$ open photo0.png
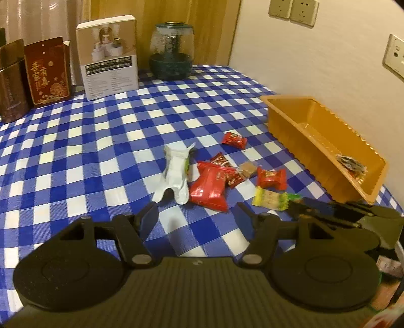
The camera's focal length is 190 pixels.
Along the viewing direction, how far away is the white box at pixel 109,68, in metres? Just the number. 0.355
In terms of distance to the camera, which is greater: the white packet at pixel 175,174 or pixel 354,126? pixel 354,126
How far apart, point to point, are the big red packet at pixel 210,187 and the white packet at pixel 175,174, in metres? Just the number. 0.045
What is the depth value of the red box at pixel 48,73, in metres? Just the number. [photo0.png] 0.300
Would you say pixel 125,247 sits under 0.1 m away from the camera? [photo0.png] yes
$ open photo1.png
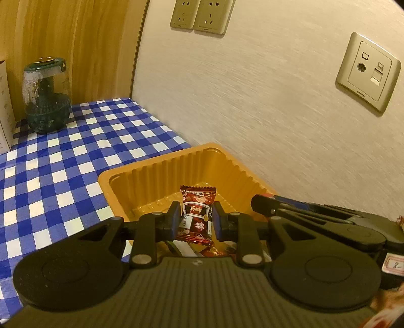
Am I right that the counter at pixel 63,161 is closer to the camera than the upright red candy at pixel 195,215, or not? no
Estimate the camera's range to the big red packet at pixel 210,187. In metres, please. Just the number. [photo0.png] 0.213
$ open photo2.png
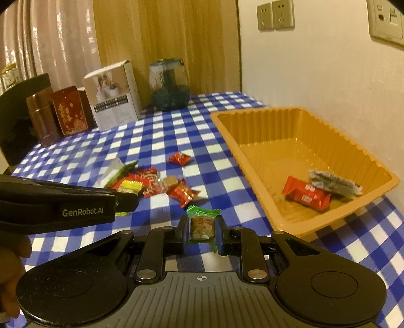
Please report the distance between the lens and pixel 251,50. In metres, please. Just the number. 0.528
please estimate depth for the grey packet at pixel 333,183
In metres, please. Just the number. 0.206
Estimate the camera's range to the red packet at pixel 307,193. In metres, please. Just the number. 0.213
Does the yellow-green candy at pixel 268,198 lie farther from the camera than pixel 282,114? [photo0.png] no
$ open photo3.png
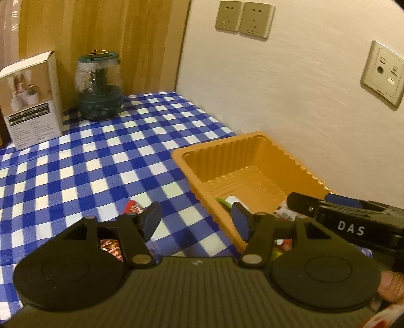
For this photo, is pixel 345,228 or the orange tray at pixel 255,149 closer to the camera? pixel 345,228
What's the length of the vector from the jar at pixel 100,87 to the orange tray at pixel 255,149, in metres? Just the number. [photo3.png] 0.367
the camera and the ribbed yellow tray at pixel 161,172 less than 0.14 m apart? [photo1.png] no
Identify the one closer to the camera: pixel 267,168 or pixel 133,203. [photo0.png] pixel 133,203
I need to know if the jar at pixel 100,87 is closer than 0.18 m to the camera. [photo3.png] no
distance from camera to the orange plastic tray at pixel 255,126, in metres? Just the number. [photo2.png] 0.349
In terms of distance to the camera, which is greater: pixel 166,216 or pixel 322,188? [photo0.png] pixel 322,188
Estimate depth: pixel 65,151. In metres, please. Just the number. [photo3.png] 0.318
